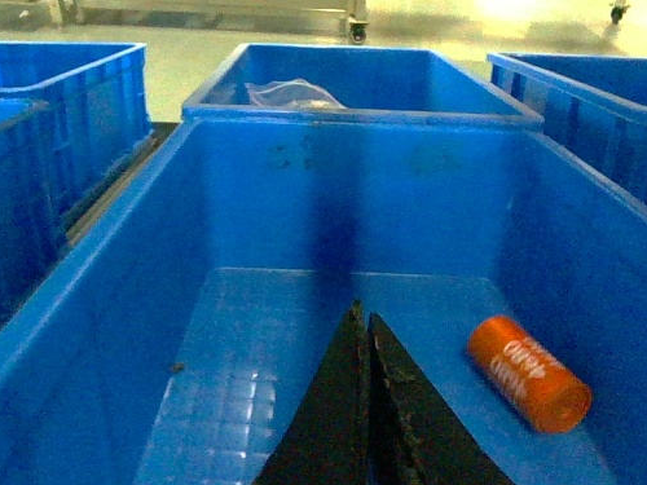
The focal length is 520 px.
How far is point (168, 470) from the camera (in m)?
0.32
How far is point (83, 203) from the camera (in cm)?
66.3
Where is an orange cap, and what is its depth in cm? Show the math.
Pixel: (531, 374)
Opposite edges: (507, 399), (548, 352)
Size in pixels = √((548 - 507)² + (399 - 352)²) = 62 px
Physical size ≈ 4.3 cm
Distance from the camera = focal length × physical size / size in pixels = 520 × 4.3 / 62 = 36.1 cm
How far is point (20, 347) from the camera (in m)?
0.18
